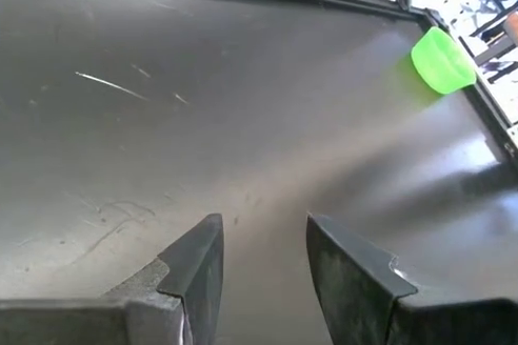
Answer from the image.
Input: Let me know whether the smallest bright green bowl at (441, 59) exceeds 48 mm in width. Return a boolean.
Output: true
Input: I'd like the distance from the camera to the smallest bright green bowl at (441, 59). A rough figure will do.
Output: It's roughly 0.46 m from the lens.
